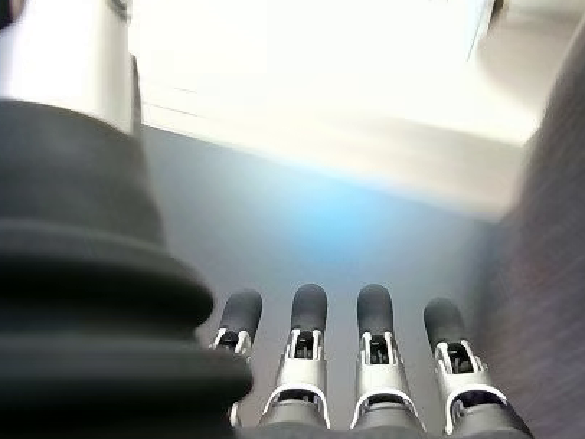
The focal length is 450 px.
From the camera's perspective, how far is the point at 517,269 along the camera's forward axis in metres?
0.43

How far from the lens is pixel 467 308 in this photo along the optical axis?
56.0 cm

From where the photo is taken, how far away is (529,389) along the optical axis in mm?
371

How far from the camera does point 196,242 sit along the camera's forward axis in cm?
66.0

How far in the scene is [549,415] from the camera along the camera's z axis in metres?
0.35

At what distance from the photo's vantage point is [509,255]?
1.482ft

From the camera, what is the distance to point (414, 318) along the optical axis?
1.884 feet
